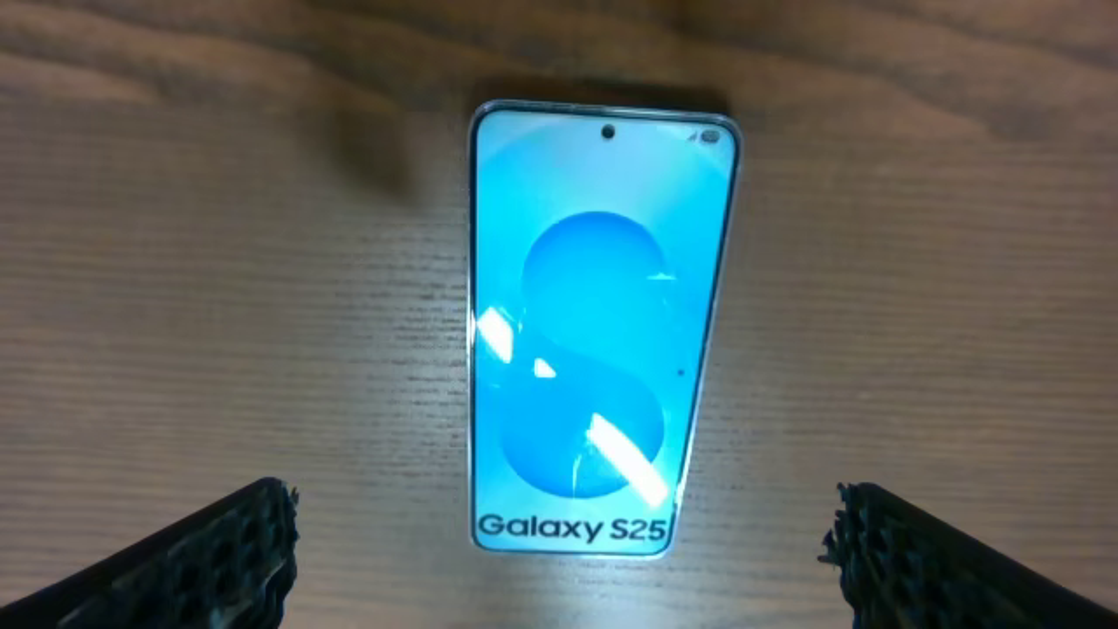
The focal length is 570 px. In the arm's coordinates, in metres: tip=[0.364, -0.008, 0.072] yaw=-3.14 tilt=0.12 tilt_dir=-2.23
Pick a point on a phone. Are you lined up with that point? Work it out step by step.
Phone: pixel (603, 180)
Where the gripper would land: (542, 343)
Offset right in the picture ≈ 0.015 m
Offset up in the picture ≈ 0.046 m
Picture right, in the arm's axes = (cos(yaw), sin(yaw)) = (cos(-3.14), sin(-3.14)) = (-1.000, -0.002)
Picture up, in the arm's axes = (-sin(yaw), cos(yaw)) = (0.002, -1.000)
Move = offset right · picture right + offset up · picture up = 0.015 · (-1.000, -0.002) + 0.046 · (0.002, -1.000) = (-0.015, -0.046) m
Goal = tip + move = (0.364, -0.008) + (-0.015, -0.046) = (0.349, -0.054) m
Distance to move = √((-0.015)² + (-0.046)²) = 0.048 m
Lined up (within 0.02 m)? 0.048 ≥ 0.02, so no
